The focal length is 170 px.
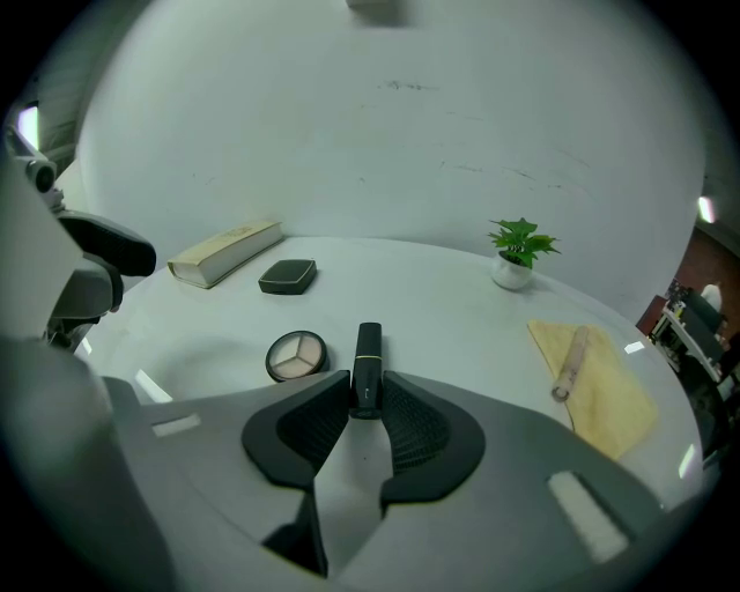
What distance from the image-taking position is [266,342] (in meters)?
0.153

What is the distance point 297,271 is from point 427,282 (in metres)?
0.180

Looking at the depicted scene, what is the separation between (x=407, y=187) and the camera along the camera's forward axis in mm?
317

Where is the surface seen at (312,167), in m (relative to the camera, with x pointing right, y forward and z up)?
(-0.121, 0.312, 0.262)

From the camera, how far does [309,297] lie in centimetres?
21.1

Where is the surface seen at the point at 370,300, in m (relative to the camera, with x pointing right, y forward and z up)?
(0.000, 0.208, -0.011)

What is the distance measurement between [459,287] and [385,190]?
242 millimetres

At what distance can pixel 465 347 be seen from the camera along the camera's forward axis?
0.149m

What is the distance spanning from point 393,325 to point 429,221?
275 mm

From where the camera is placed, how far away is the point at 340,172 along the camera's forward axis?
1.034 feet

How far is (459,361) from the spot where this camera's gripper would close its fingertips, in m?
0.091

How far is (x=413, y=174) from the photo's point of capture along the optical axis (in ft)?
0.987

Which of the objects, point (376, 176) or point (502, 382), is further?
point (376, 176)

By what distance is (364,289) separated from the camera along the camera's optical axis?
225 mm

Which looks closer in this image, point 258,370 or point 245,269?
point 258,370

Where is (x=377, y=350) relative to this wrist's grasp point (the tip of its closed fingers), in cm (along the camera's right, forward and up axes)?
(1.2, 1.8, 0.9)

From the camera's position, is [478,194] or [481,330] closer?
[481,330]

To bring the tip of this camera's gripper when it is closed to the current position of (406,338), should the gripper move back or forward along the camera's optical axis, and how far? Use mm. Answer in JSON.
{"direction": "forward", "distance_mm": 54}

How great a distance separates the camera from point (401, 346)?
153mm

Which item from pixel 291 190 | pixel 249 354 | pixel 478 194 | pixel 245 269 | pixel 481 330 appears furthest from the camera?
pixel 291 190

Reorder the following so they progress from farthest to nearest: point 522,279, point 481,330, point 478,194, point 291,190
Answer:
point 291,190, point 478,194, point 522,279, point 481,330

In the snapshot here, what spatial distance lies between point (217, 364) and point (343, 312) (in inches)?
5.52

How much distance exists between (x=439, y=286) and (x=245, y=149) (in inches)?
20.10

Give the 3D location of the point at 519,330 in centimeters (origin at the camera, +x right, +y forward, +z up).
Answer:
(17.0, 16.0, -4.4)

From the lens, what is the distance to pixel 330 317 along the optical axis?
0.184m

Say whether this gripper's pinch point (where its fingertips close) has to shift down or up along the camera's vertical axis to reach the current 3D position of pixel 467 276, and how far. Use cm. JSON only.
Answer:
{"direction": "up", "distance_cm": 7.5}

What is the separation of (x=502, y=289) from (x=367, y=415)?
24.8 cm
